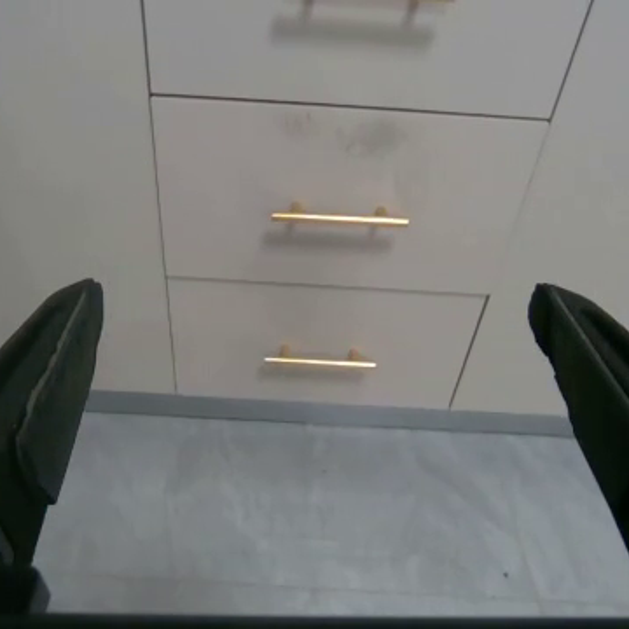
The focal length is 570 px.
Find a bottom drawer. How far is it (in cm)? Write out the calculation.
Location: (324, 324)
Edges: (176, 335), (467, 352)
Span in pixels = √((467 − 176)² + (352 − 335)²) = 291 px
True span ≈ 40.5 cm
Depth = focal length × true span / span in pixels = 570 × 40.5 / 291 = 79.3 cm
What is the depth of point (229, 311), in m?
0.75
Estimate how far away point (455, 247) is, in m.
0.68
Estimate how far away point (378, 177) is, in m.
0.62
